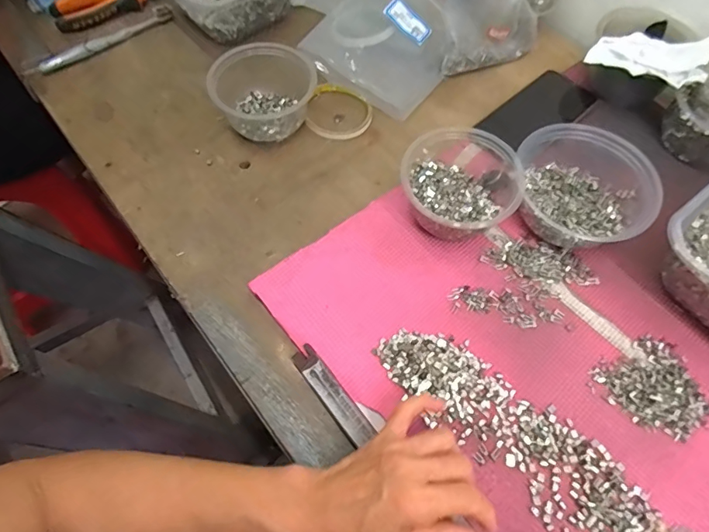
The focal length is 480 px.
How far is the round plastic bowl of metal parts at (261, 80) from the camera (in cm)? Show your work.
Endpoints: (206, 84), (317, 84)
Real span ≈ 12.8 cm
Span in pixels = 317 - 206 = 111 px
Depth = focal length × real span / span in pixels = 480 × 12.8 / 111 = 55.4 cm
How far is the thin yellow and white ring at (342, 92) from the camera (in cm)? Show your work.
Endpoints: (305, 115), (373, 115)
Real span ≈ 8.1 cm
Span in pixels = 373 - 305 = 68 px
Depth = focal length × real span / span in pixels = 480 × 8.1 / 68 = 57.2 cm
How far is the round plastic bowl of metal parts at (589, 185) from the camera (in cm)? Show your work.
Endpoints: (522, 195), (663, 195)
Real span ≈ 14.1 cm
Span in pixels = 663 - 522 = 141 px
Depth = focal length × real span / span in pixels = 480 × 14.1 / 141 = 48.0 cm
